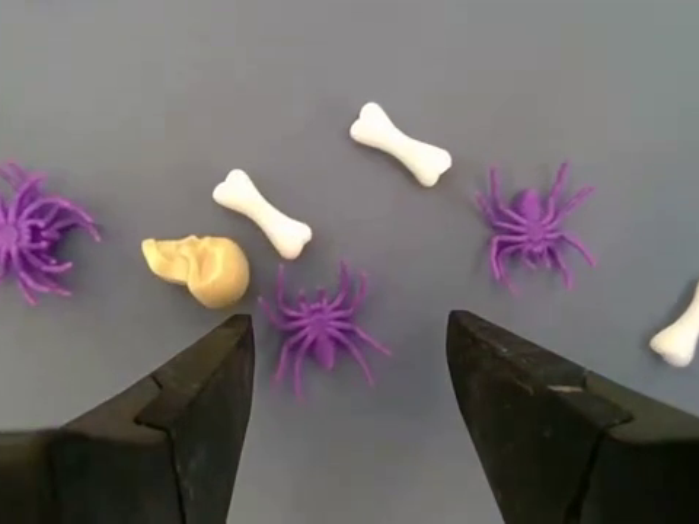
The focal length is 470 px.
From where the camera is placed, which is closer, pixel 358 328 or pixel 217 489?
pixel 217 489

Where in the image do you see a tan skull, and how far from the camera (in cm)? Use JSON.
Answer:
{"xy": [197, 272], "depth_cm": 10.1}

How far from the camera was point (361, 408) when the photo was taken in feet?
0.39

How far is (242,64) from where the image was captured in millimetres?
111

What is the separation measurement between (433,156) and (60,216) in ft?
0.29

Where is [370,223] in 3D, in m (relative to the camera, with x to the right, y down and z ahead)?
(0.005, -0.009, 0.117)

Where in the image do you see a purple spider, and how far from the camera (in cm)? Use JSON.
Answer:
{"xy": [322, 326], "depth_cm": 11.4}

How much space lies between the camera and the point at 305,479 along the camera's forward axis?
0.12 meters

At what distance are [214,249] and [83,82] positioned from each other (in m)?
0.05

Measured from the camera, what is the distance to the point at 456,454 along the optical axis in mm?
122

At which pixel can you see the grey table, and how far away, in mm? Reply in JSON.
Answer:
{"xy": [130, 58], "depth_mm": 107}

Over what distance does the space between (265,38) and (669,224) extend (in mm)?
112

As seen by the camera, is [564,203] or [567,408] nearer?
[567,408]

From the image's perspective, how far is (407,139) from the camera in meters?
0.12

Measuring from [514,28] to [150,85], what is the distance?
9.0cm

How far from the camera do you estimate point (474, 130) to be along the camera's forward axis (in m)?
0.12

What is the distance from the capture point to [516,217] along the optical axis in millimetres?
120

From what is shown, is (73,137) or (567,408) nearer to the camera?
(567,408)

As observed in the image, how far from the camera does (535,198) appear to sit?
0.12 metres

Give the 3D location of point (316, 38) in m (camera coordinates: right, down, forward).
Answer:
(-0.008, -0.054, 0.114)
